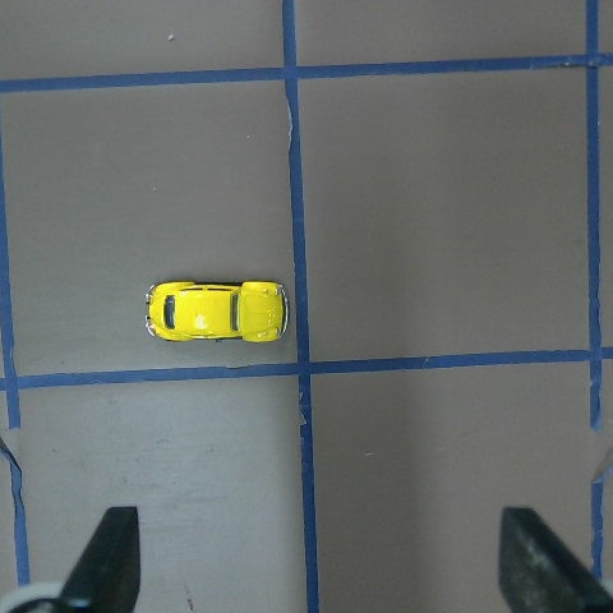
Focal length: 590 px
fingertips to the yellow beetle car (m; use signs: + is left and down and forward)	[0.079, -0.024, 0.308]
